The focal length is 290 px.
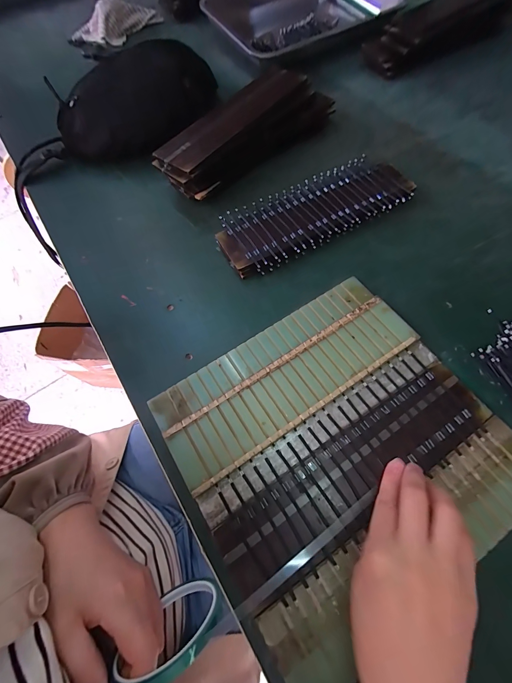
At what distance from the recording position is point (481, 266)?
13.42 inches

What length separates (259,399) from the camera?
282mm

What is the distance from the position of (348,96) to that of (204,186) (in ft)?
1.028

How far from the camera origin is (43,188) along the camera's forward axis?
1.432 feet

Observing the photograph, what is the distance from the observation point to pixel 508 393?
0.280 metres

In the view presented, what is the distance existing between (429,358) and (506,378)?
7.4 cm

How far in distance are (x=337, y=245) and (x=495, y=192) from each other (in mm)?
245

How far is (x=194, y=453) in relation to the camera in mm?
264

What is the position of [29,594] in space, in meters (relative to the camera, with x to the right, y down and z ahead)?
(-0.148, 0.165, 0.188)

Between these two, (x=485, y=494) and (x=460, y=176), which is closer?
(x=485, y=494)

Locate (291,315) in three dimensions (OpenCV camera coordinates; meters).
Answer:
(0.040, -0.029, 0.325)

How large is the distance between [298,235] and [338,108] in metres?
0.273

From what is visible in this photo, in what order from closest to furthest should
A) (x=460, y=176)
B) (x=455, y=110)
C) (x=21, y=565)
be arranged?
(x=21, y=565) < (x=460, y=176) < (x=455, y=110)

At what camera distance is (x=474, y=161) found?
1.383 feet

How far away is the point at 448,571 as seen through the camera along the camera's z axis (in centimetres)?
17.6

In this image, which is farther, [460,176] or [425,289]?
[460,176]

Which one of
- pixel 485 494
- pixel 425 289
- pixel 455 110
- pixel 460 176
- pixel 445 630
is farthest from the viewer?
pixel 455 110

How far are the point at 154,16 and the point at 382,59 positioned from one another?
19.99 inches

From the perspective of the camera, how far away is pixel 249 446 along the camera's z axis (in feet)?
0.861

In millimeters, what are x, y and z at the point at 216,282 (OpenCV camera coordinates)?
(-50, -73, 358)

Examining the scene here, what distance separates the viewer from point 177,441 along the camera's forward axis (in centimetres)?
26.8

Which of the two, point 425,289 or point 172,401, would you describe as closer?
point 172,401

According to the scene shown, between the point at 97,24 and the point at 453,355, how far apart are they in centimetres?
95.9
